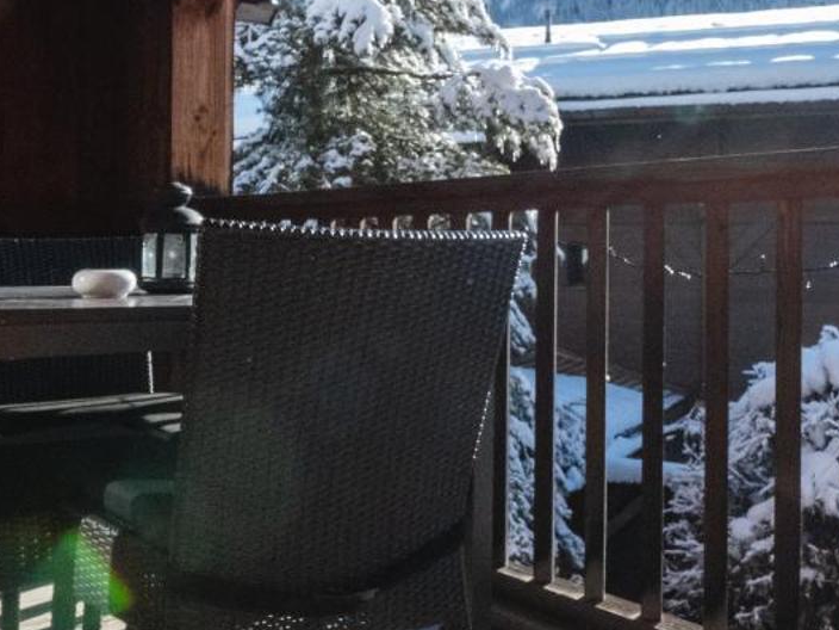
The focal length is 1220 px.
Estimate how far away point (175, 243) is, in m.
2.477
